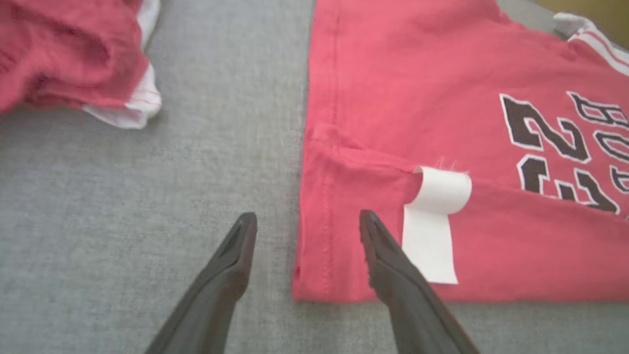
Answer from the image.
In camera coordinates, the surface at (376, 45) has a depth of 7.3 inches.
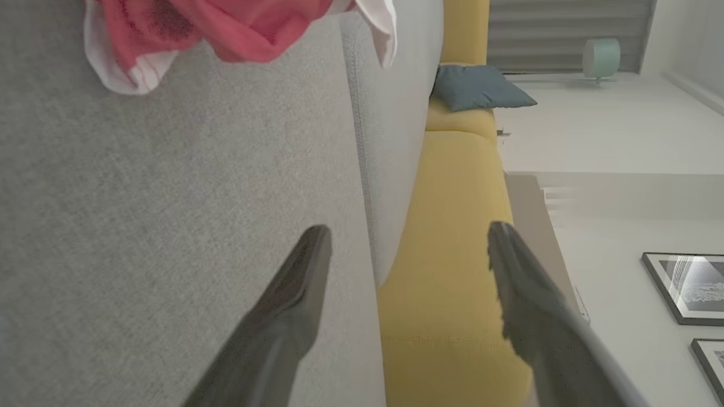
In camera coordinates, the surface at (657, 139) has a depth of 86.5 inches.
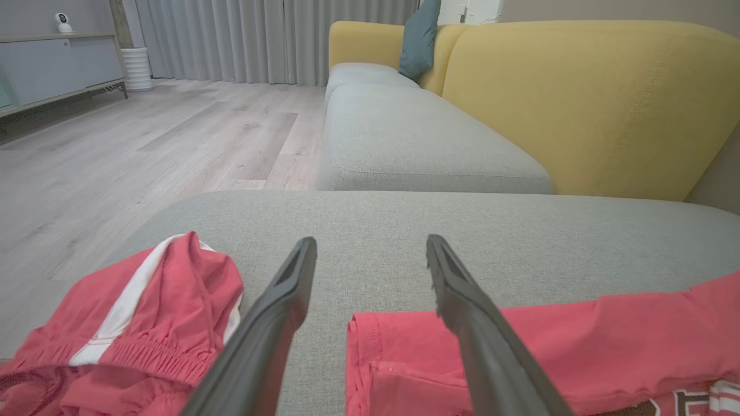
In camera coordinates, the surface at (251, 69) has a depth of 128.9 inches.
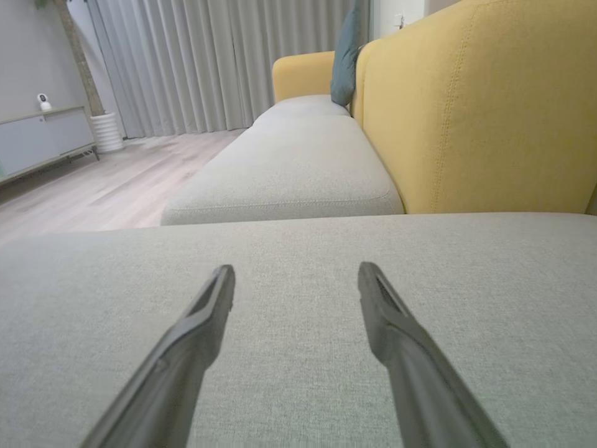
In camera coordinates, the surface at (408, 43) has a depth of 29.4 inches.
